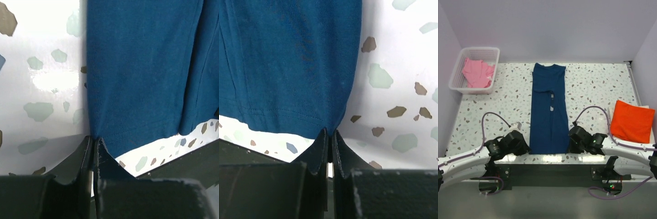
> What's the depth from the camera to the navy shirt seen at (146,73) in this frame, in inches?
6.4
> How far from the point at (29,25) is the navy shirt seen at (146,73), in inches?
4.0
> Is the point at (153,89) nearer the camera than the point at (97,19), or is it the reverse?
point at (97,19)
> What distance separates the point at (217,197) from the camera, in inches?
17.4
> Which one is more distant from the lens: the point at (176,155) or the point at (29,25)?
point at (176,155)
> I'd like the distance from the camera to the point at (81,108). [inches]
5.5
